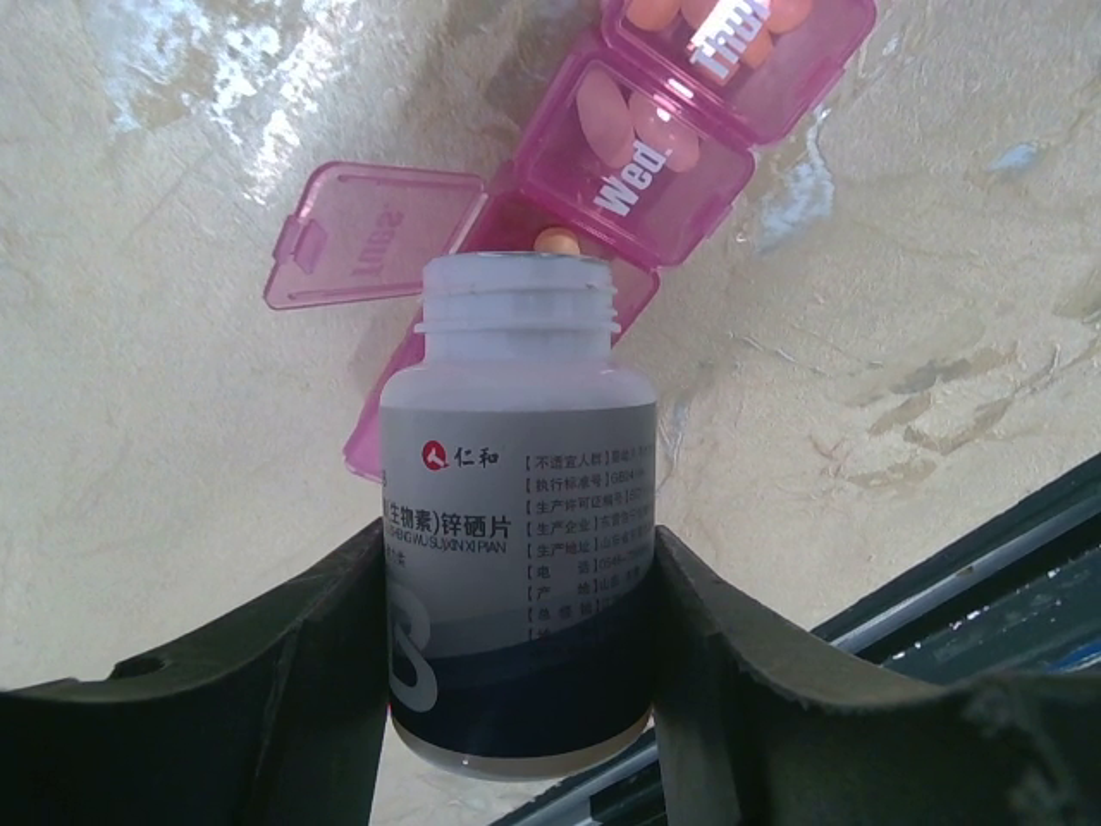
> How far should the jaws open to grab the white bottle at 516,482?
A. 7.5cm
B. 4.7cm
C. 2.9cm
B.
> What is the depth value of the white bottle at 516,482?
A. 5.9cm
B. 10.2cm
B.
